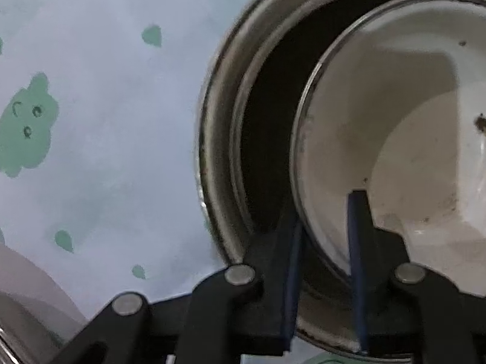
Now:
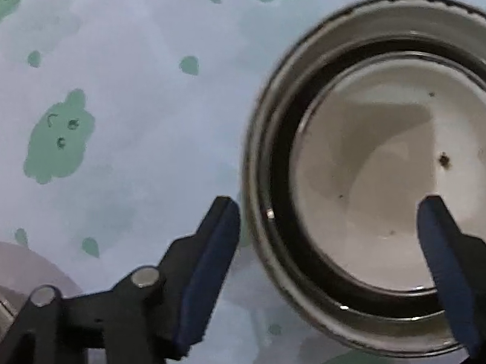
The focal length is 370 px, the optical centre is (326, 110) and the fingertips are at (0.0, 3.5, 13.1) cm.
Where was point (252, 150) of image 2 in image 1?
[208, 118]
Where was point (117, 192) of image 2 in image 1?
[86, 180]
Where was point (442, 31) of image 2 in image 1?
out of view
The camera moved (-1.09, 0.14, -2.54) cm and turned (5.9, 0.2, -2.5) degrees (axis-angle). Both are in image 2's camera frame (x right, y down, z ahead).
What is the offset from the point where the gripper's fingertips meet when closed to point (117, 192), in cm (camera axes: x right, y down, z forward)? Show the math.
Same point in image 1: (86, 180)
Lens distortion: too large to triangulate
Estimated depth ≈ 18.9 cm
Right of the camera ≈ -12.3 cm
Down from the camera ≈ 4.8 cm
From the fingertips = (right, down, depth) - fingertips = (-12.3, 4.8, 18.9) - (0.0, 3.5, 13.1) = (-12.3, 1.3, 5.8) cm
Between the fingers? no
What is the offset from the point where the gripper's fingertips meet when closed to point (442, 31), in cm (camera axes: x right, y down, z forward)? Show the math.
Same point in image 1: out of view, so can't triangulate
Estimated depth ≈ 16.8 cm
Right of the camera ≈ 5.5 cm
Down from the camera ≈ -3.8 cm
From the fingertips = (right, down, depth) - fingertips = (5.5, -3.8, 16.8) - (0.0, 3.5, 13.1) = (5.5, -7.3, 3.7) cm
Between the fingers? no
